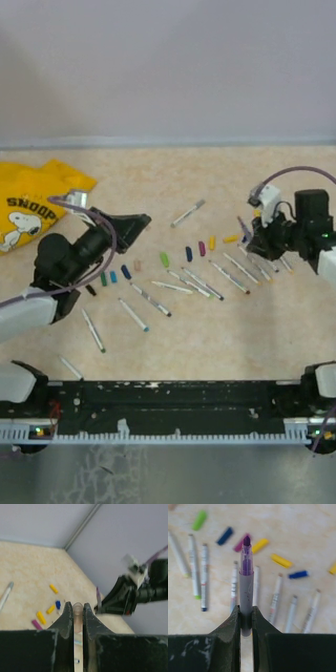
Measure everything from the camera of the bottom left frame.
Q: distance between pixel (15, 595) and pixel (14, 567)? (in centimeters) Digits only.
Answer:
12.5
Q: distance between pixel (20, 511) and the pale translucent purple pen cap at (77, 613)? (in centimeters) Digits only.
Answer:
56.5
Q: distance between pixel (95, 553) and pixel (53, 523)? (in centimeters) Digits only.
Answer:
28.8
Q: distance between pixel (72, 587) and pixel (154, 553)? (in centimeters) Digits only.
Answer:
43.9
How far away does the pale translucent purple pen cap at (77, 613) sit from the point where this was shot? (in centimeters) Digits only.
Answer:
11.0
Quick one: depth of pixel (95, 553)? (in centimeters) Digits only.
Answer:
82.6
